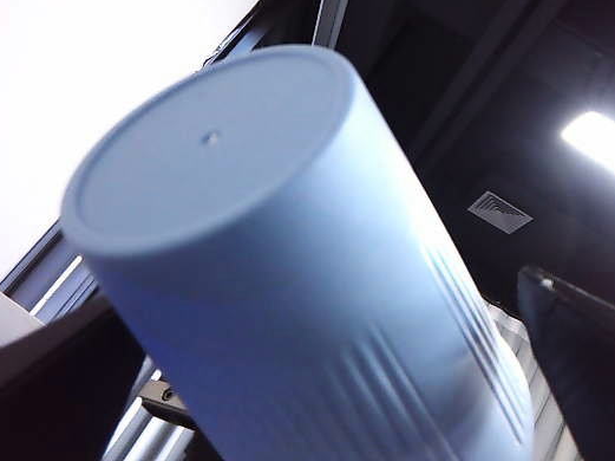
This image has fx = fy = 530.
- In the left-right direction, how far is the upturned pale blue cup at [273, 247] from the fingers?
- left by 1.0 cm
